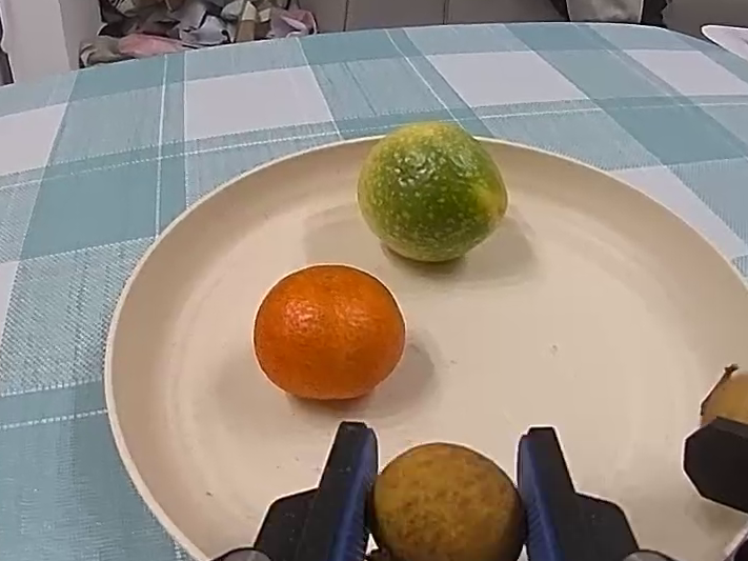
Query: Suppose a robot drags the cream plate at <602, 354> a little to the right. Relative to the image, is that away from the centre or toward the centre?
Result: away from the centre
Query: Which of the orange mandarin at <330, 333> or the small brown speckled fruit at <449, 519> could be slid left, as the camera sees it, without getting any closer to the other?
Result: the orange mandarin
Query: To have a horizontal scan of the image reach the small brown speckled fruit at <449, 519> before the orange mandarin at <330, 333>, should it begin at the left or right edge?
Result: right
Query: If this photo were turned upside down, which would then appear higher in it: the small brown speckled fruit at <449, 519> or the green-yellow citrus?
Result: the small brown speckled fruit
Query: In pixel coordinates with the origin at the top-left and y increasing downward, which has the smaller y value: the green-yellow citrus or the orange mandarin at <330, 333>?
Result: the green-yellow citrus
